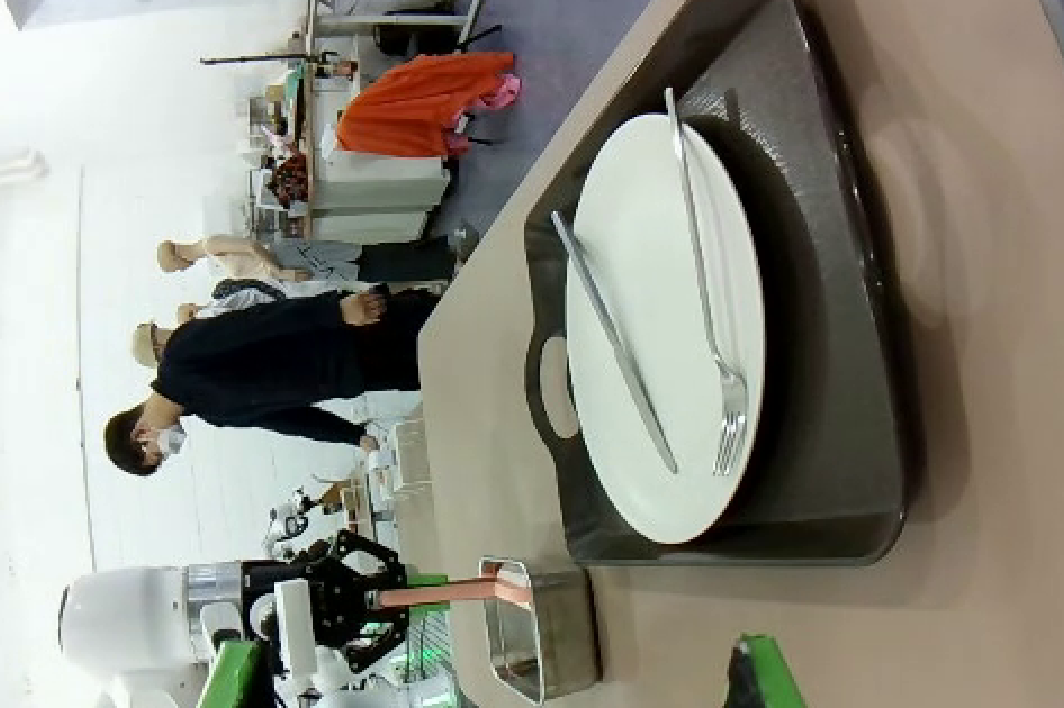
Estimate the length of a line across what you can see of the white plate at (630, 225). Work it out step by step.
Real size ~ 25.3 cm
Edges: (665, 118), (665, 542)
Apparent size = 542 - 118 = 424 px
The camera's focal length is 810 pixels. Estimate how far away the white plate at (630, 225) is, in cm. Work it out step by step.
Distance = focal length * real size / apparent size = 810 * 25.3 / 424 = 48.3 cm
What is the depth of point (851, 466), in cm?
35.2
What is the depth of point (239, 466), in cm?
440.1
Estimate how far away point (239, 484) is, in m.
4.403
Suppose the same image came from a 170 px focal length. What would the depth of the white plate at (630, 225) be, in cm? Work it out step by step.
Distance = focal length * real size / apparent size = 170 * 25.3 / 424 = 10.1 cm
